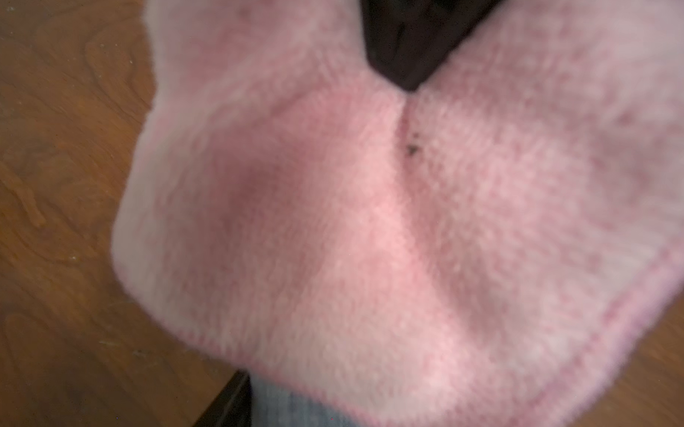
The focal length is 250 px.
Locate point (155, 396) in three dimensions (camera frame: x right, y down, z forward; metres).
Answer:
(-0.083, 0.077, 0.108)

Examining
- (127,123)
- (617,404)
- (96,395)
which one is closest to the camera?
(617,404)

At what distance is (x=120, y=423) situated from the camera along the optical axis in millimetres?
109

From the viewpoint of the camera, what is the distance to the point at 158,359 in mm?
111

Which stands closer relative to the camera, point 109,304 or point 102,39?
point 109,304

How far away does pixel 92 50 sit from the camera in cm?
14.5

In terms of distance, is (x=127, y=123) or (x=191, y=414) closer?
(x=191, y=414)

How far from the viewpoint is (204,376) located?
0.11 m

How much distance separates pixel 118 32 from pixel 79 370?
169 millimetres

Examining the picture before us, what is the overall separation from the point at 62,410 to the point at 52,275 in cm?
6.1

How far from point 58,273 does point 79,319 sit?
0.03 meters

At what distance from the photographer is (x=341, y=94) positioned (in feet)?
0.21

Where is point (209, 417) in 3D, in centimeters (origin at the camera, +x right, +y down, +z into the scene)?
(-3.8, 5.4, 6.9)

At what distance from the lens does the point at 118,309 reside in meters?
0.12

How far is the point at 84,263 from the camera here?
124 millimetres

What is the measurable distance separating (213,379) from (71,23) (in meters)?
0.21

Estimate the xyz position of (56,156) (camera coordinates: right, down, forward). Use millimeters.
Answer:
(-157, -30, 137)

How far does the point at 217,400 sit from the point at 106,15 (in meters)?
0.20

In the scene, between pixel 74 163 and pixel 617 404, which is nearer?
pixel 617 404

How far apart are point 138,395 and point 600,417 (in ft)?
0.61

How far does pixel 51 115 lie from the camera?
14.2cm

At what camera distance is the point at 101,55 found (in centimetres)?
14.3

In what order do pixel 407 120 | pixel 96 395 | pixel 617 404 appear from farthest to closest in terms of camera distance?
pixel 96 395
pixel 617 404
pixel 407 120
